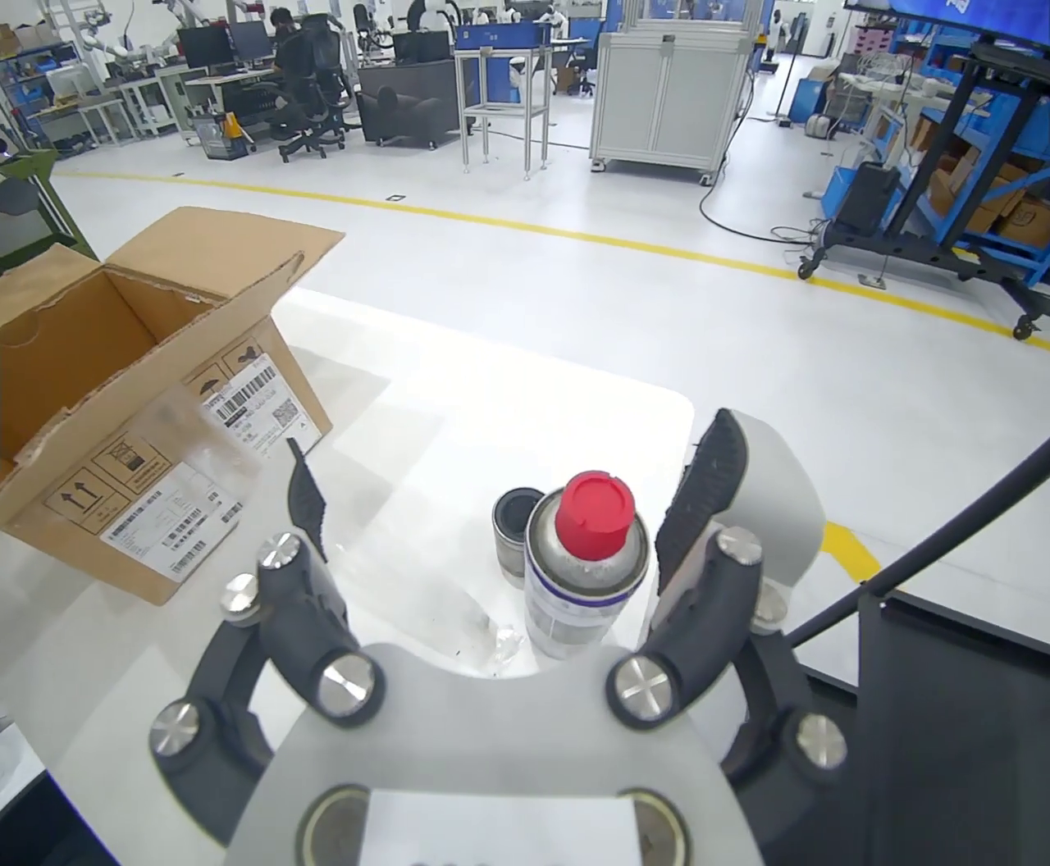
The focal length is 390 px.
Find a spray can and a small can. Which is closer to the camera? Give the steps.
Spray can: pixel (585, 533), depth ≈ 16.7 cm
Small can: pixel (512, 509), depth ≈ 30.7 cm
Comparison: 16.7 < 30.7
Closer to the camera: spray can
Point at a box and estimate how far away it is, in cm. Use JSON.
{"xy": [100, 485], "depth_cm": 26.1}
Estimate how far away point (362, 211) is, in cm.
268.8
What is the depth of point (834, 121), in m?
3.705
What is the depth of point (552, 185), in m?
2.876
